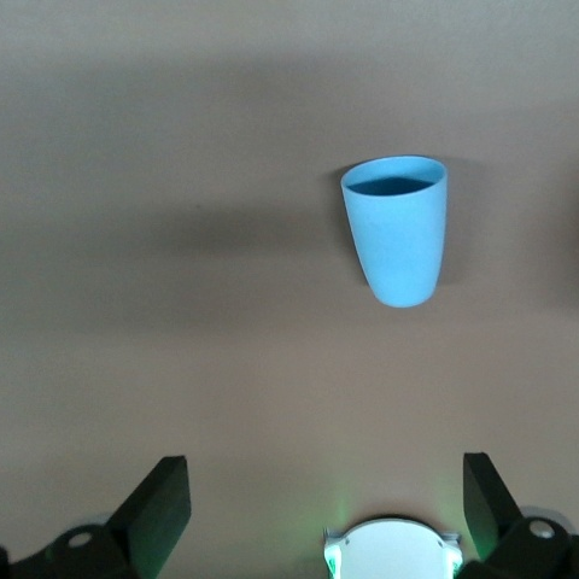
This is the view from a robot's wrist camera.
Given the gripper's current pointing direction, how far ahead of the fingertips is the light-blue cup at (415, 216)?
A) 0.176 meters
B) 0.040 meters
C) 0.084 meters
D) 0.019 meters
A)
Side of the light-blue cup at (415, 216) with respect to the end effector: left or right?
A) right
B) left
A)
